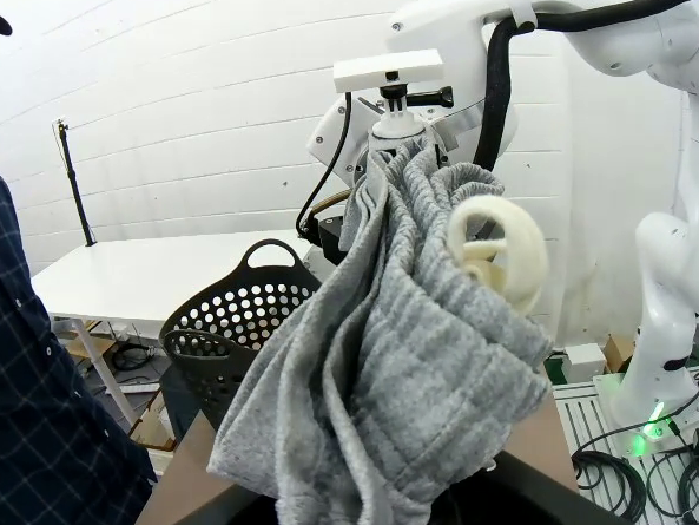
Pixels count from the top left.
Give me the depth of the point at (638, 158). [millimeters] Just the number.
1429

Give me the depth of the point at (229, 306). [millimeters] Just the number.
681

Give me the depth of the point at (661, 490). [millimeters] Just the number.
513

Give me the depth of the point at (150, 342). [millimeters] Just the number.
2250

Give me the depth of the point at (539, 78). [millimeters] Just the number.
1425

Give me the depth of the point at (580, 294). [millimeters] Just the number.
1703

